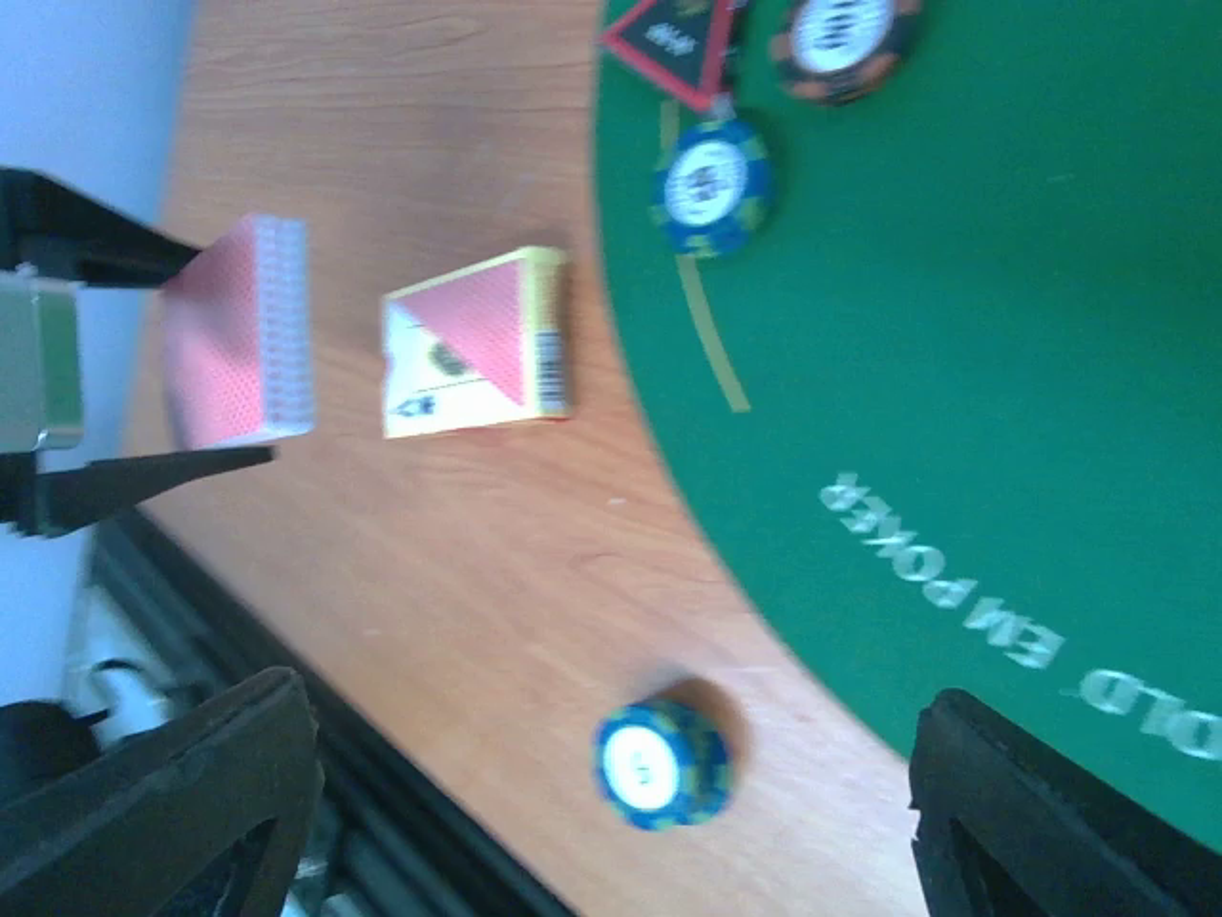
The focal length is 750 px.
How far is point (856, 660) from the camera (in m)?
0.219
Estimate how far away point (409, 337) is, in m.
0.321
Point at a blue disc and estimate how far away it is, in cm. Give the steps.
Pixel: (715, 190)
Edge pixels: (654, 218), (769, 161)
Span in the image = √((769 - 654)² + (218 - 161)²) = 128 px
Physical span ≈ 4.1 cm
Distance from the camera = focal length · physical span / span in the image = 750 · 4.1 / 128 = 24.0 cm
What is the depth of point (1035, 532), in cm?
19.1
